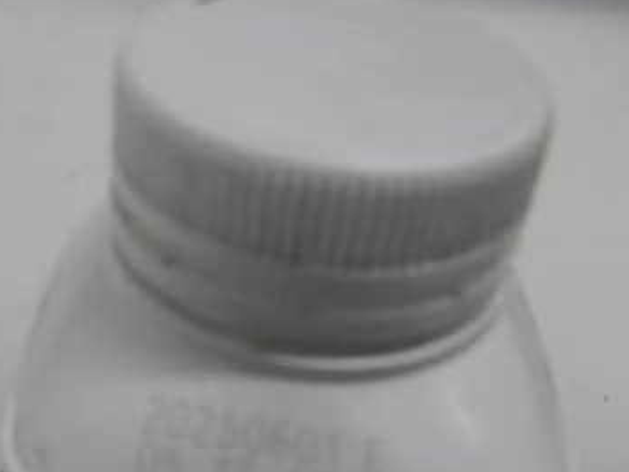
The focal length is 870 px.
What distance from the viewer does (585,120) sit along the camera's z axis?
312 mm

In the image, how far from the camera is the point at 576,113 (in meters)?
0.316

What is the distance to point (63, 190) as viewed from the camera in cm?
22.5

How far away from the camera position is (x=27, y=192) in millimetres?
221

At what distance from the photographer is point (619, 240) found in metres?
0.260
